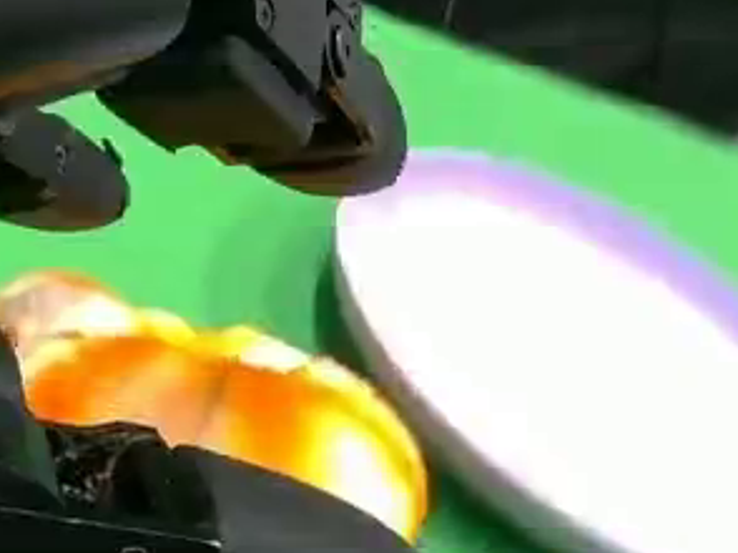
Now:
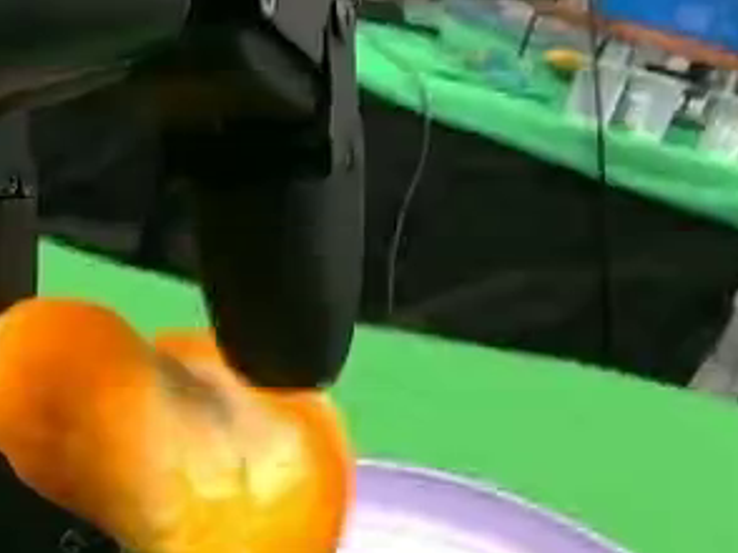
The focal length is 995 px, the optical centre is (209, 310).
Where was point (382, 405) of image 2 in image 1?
[484, 123]
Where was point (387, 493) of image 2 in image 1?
[514, 196]
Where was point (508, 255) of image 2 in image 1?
[568, 6]
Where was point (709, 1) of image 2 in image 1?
out of view
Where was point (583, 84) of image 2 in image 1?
out of view
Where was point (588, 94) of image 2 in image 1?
out of view
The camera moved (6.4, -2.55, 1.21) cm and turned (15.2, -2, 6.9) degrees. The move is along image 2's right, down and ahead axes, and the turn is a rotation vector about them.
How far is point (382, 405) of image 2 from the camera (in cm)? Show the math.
Same point in image 1: (484, 123)
Lens distortion: small
Without the rotation = (484, 123) rotated by (-15.2, 2, -6.9) degrees = (508, 355)
Parallax in x = 508 − 382 = 126 px
Pixels from centre = 508 − 209 = 299 px
Depth = (focal length × move right − pixels from centre × move ahead) / parallax = (995 × 6.4 − 299 × 1.21) / 126 = (6368 − 361.79) / 126 = 6006.21 / 126 = 47.7 cm
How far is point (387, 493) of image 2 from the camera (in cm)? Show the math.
Same point in image 1: (514, 196)
Lens distortion: small
Without the rotation = (514, 196) rotated by (-15.2, 2, -6.9) degrees = (552, 423)
Parallax in x = 552 − 387 = 165 px
Pixels from centre = 552 − 209 = 343 px
Depth = (focal length × move right − pixels from centre × move ahead) / parallax = (995 × 6.4 − 343 × 1.21) / 165 = (6368 − 415.03) / 165 = 5952.97 / 165 = 36.1 cm
